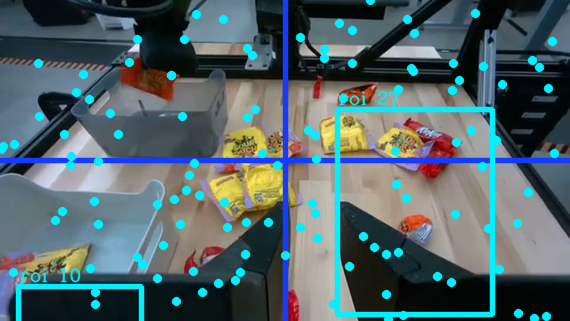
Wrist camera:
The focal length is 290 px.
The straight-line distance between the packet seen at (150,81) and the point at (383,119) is 36.6 cm.
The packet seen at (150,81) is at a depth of 32.8 cm.
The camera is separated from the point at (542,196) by 37.5 cm.
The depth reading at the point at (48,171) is 42.1 cm.
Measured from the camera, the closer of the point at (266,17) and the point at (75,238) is the point at (75,238).
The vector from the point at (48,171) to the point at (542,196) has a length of 69.0 cm.
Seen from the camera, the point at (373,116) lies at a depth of 50.9 cm.
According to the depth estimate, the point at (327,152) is 43.8 cm from the camera.
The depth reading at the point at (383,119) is 49.9 cm.
